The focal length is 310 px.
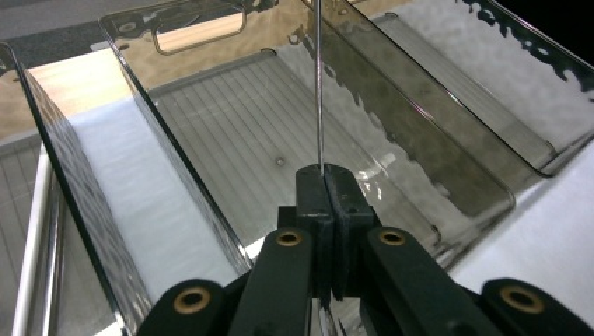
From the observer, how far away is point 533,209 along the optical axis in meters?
0.27

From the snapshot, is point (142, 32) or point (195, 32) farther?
point (195, 32)

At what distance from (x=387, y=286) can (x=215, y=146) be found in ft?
0.72

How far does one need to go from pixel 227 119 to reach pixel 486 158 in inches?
8.21

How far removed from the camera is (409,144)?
9.02 inches

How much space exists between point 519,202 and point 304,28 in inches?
10.01

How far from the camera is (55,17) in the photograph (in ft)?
4.03

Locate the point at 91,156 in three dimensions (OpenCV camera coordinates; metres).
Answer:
(-0.161, -0.010, 0.237)

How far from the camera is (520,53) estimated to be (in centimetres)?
30.3

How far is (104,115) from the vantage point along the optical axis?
10.18 inches

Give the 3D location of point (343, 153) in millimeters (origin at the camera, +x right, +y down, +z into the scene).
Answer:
(42, -14, 272)

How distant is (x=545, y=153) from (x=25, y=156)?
464mm

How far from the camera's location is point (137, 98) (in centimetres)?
22.8

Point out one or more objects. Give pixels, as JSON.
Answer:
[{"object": "thin upright metal rod", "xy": [320, 84]}]

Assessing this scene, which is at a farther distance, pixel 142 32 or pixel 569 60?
pixel 569 60

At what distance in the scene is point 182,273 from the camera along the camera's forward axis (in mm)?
204

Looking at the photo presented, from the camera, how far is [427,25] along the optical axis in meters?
0.37

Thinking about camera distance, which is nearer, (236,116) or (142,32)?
(142,32)
